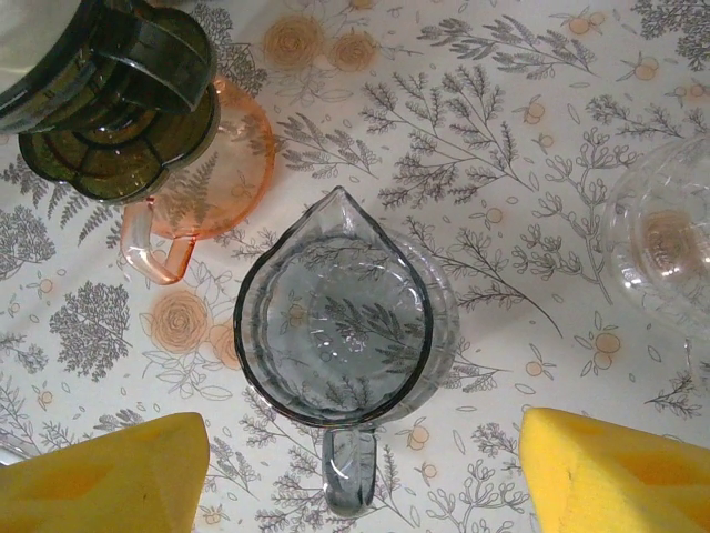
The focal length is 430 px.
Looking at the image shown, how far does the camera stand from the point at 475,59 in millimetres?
268

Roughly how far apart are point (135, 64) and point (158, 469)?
10.7cm

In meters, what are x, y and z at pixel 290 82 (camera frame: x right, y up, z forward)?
(-0.045, 0.120, 0.282)

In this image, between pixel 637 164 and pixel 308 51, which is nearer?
pixel 637 164

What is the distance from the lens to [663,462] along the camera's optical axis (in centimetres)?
7.1

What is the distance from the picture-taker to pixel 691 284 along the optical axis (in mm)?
236

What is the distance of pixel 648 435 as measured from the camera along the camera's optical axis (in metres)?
0.076

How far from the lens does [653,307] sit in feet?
0.779

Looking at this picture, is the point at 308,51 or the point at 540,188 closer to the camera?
the point at 540,188

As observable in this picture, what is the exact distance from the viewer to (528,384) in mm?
241

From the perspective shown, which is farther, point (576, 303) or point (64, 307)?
point (64, 307)

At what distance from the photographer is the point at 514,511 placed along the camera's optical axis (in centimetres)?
23.3

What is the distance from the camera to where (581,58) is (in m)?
0.260

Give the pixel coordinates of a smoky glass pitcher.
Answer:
(338, 333)

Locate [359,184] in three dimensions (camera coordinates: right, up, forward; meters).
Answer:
(0.001, 0.050, 0.267)

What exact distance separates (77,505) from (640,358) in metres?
0.263

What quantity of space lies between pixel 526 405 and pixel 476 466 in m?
0.044

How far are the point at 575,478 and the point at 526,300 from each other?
0.184 m
